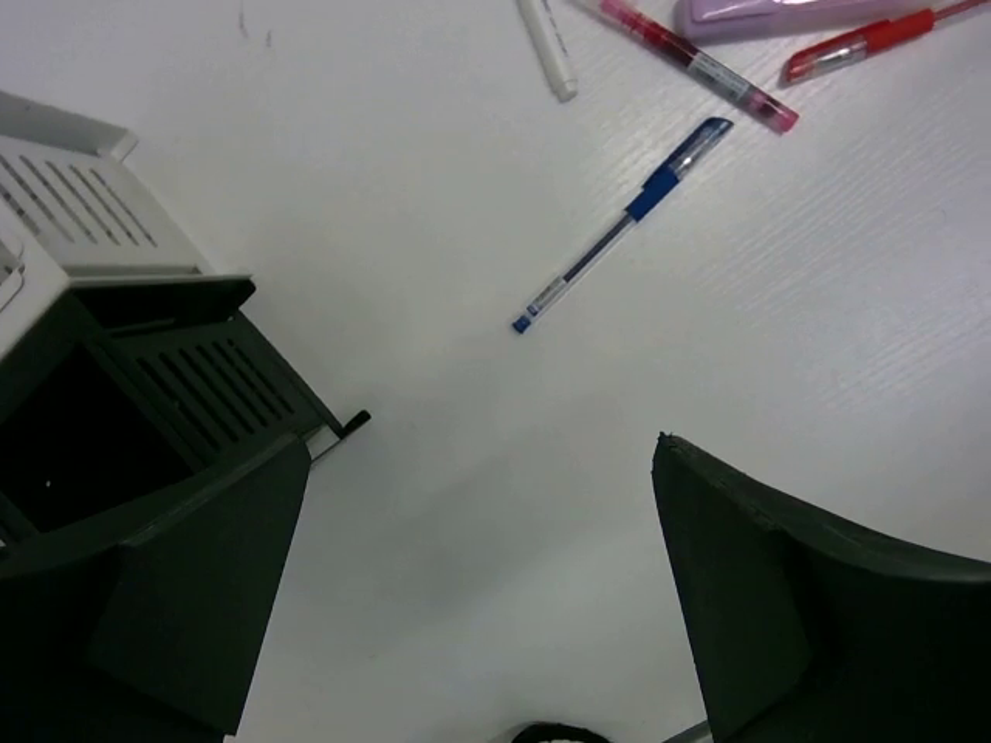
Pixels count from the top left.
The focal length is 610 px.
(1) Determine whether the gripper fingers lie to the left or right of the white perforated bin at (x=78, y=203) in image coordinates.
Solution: right
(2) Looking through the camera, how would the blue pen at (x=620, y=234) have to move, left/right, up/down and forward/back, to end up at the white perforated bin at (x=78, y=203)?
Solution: left 257 mm, up 5 mm and back 44 mm
